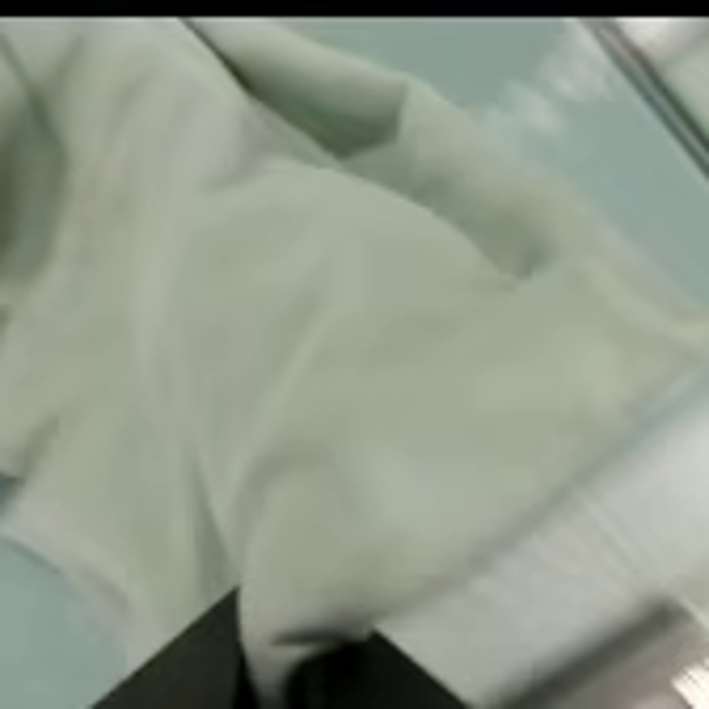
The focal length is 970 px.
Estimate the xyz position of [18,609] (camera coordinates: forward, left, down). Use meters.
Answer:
(0.378, 0.136, 0.104)

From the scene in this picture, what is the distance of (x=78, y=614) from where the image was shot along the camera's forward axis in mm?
375

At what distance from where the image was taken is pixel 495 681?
37.1cm

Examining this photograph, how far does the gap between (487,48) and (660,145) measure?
67 millimetres

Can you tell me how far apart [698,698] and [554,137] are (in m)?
0.214

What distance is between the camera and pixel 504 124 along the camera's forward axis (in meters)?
0.346

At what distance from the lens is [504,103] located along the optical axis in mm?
345

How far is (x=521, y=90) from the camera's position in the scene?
0.344 metres

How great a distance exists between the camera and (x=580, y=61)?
34.3 centimetres

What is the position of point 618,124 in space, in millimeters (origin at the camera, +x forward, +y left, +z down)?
(344, -88, -77)

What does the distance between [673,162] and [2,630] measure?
12.19 inches

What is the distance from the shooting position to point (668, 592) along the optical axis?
1.198 feet

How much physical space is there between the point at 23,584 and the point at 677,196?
0.933ft

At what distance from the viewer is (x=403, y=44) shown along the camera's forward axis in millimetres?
345

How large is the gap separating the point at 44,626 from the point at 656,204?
281mm

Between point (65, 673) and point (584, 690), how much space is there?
20.6cm

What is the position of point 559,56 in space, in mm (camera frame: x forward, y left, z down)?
(343, -68, -100)

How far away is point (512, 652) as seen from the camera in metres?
0.369
